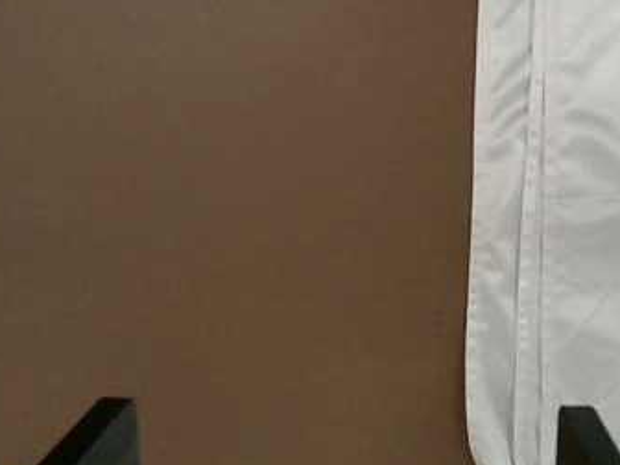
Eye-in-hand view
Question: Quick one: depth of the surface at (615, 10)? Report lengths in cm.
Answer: 52.1 cm

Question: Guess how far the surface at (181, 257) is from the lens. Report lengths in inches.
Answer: 25.1 in

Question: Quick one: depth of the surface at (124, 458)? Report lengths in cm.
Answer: 15.5 cm

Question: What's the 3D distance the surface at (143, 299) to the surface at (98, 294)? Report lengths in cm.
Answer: 4.0 cm

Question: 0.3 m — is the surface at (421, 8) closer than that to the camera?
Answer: nope

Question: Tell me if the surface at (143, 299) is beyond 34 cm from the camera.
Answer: yep

